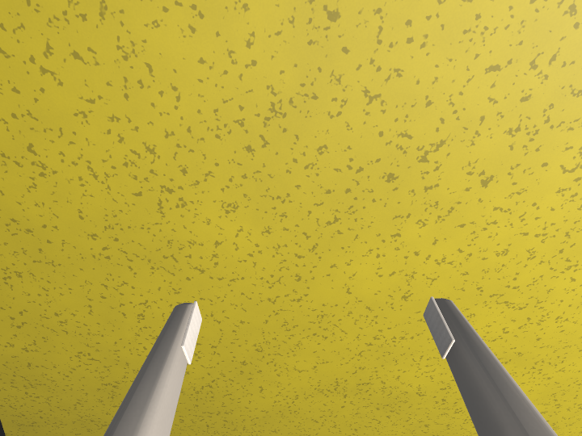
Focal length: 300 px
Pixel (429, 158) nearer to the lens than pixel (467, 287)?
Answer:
yep
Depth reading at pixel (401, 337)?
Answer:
24.3 centimeters
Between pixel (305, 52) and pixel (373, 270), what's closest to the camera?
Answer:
pixel (305, 52)
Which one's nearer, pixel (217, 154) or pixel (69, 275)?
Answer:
pixel (217, 154)
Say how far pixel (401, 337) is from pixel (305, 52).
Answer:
22.1 centimeters
